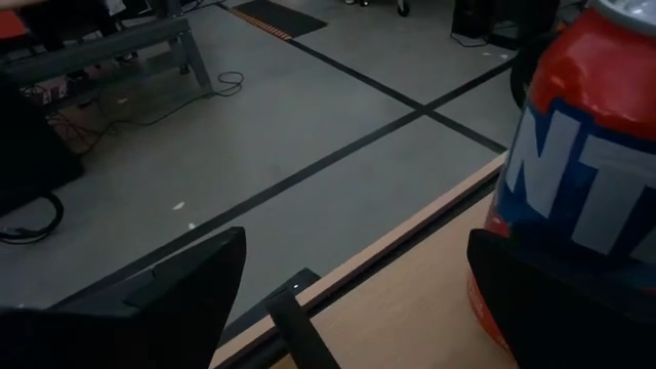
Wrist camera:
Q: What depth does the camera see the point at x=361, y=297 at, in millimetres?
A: 307 millimetres
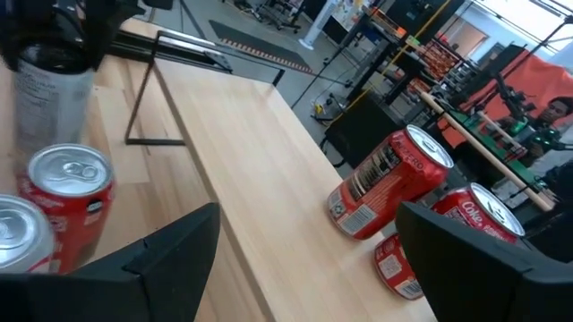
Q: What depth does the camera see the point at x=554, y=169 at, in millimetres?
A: 2250 millimetres
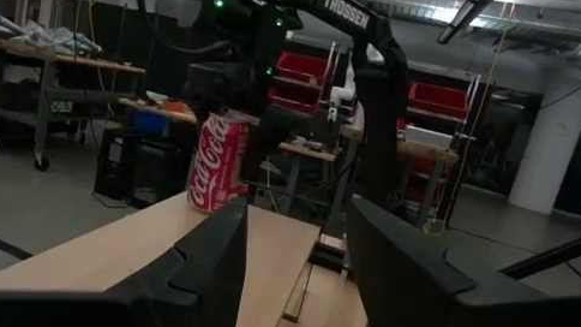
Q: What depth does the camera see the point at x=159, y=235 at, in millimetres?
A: 399 millimetres
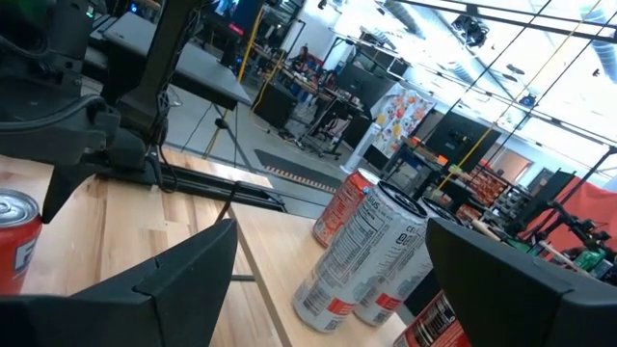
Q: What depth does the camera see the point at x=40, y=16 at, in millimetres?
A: 223 millimetres
